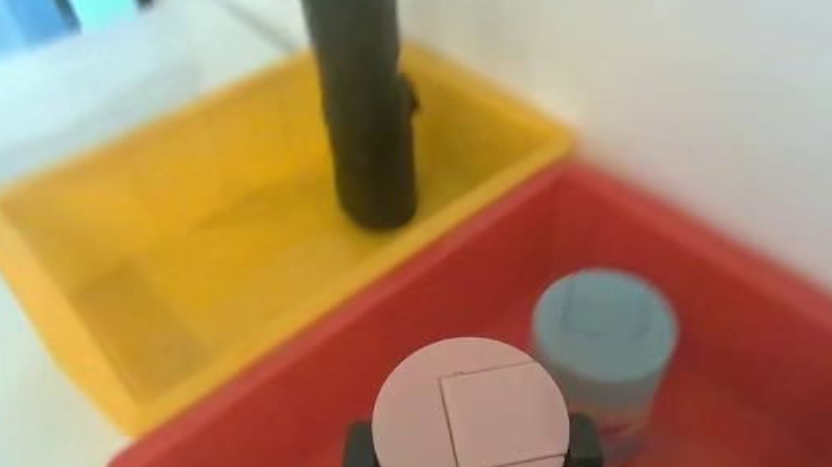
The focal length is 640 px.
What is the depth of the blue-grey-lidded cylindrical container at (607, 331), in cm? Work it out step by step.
True span ≈ 5.3 cm
Opposite edges: (568, 277), (651, 403)
Span in pixels = sqrt((651 - 568)^2 + (403 - 277)^2) = 151 px
Distance = focal length * true span / span in pixels = 640 * 5.3 / 151 = 22.5 cm
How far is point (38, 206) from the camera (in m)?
0.31
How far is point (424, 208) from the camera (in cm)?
37.0
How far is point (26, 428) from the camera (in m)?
0.30
